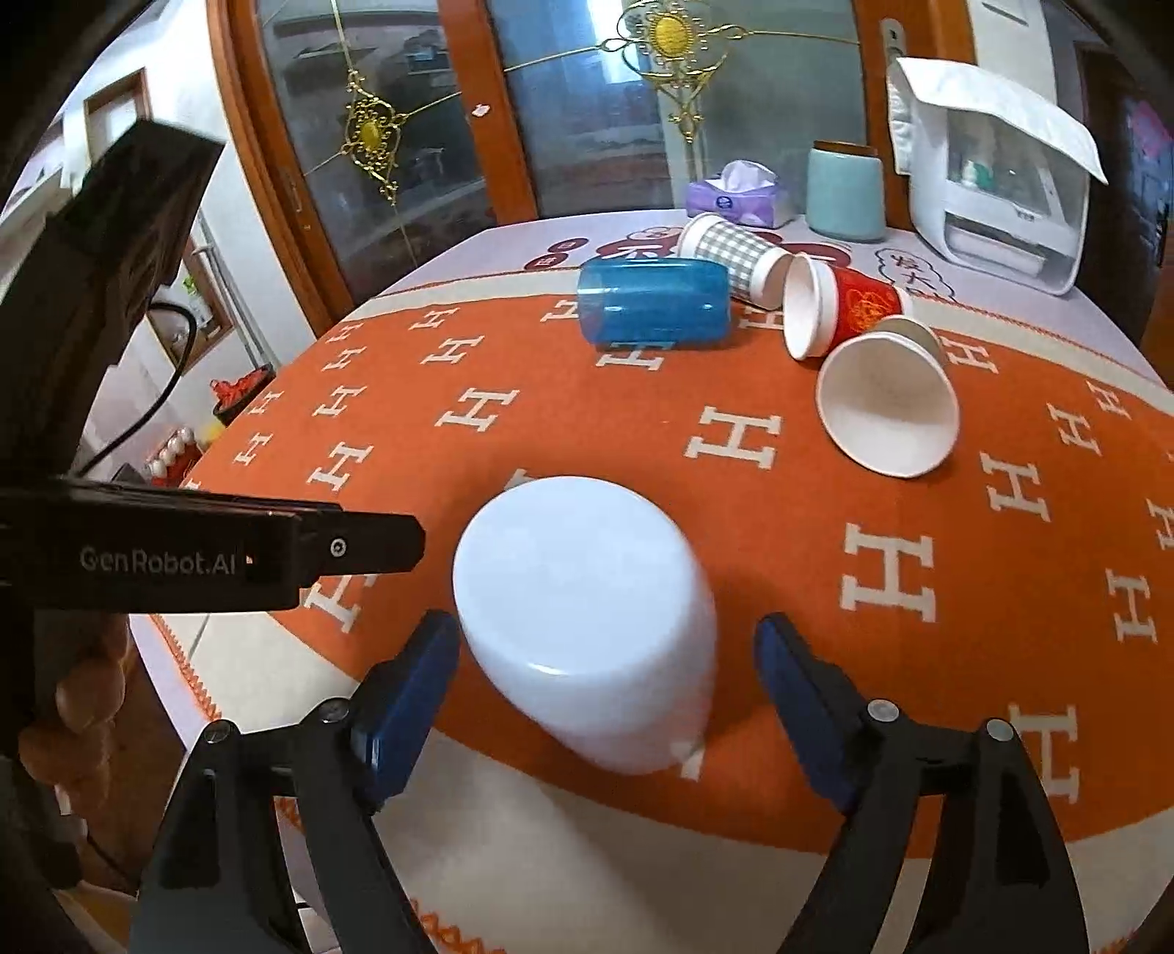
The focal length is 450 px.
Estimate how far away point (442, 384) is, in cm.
34.1
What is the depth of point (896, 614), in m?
0.156
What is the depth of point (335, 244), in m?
0.940
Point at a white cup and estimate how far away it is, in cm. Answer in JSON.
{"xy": [585, 601], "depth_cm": 8.5}
